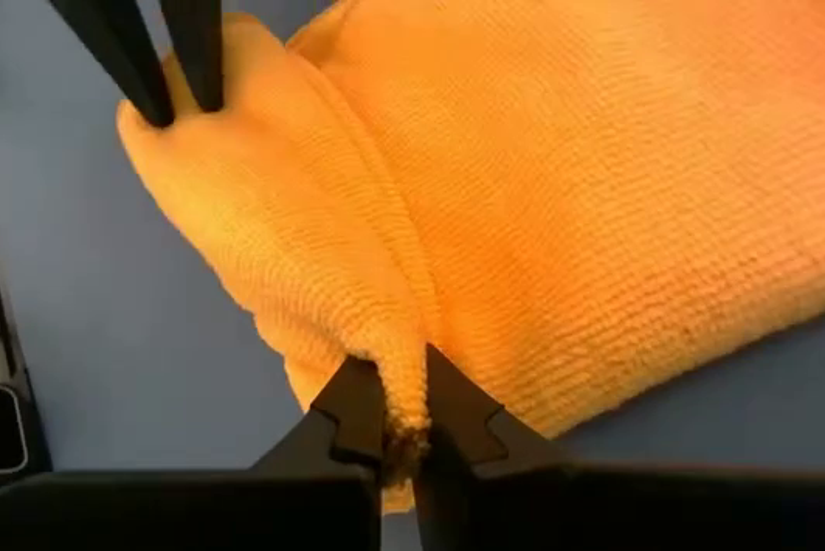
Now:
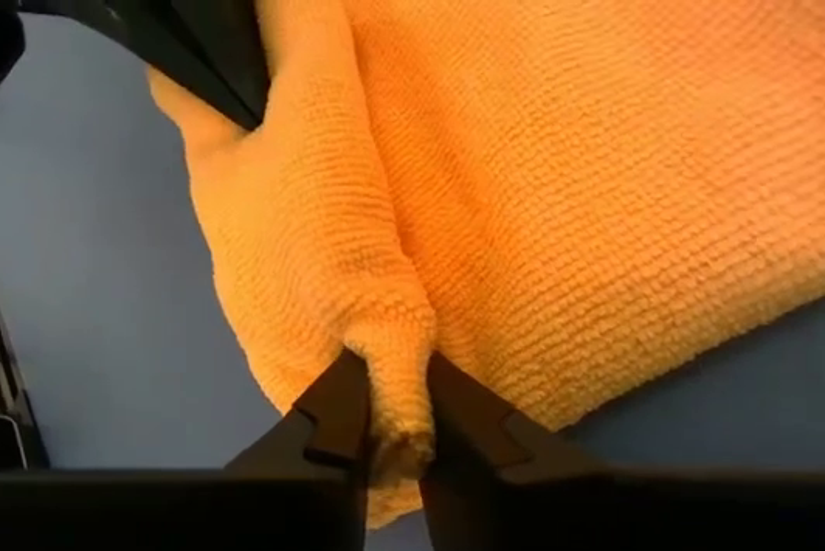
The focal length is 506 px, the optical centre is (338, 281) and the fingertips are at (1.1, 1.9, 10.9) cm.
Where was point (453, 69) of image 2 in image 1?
[510, 75]
